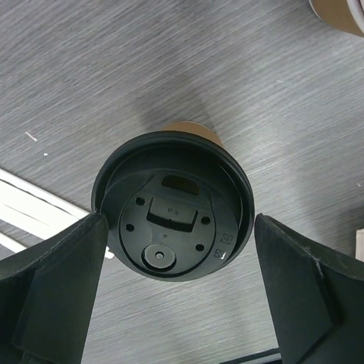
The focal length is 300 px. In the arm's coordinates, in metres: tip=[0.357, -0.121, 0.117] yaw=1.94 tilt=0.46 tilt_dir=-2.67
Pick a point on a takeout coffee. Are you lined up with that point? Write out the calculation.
Takeout coffee: at (172, 178)
Where the gripper would land: (180, 220)
Offset right in the picture ≈ -0.003 m
Offset up in the picture ≈ 0.022 m
Picture right, in the arm's axes = (cos(yaw), sin(yaw)) = (cos(1.94), sin(1.94)) = (-0.361, 0.933)
Picture up, in the arm's axes = (-sin(yaw), cos(yaw)) = (-0.933, -0.361)
Move = offset right * picture right + offset up * picture up = -0.003 * (-0.361, 0.933) + 0.022 * (-0.933, -0.361) = (-0.019, -0.011) m
Target = tip + move = (0.357, -0.121) + (-0.019, -0.011) = (0.338, -0.132) m
Distance to move = sqrt((-0.019)^2 + (-0.011)^2) = 0.022 m
Lined up (within 0.02 m)? 0.022 >= 0.02, so no
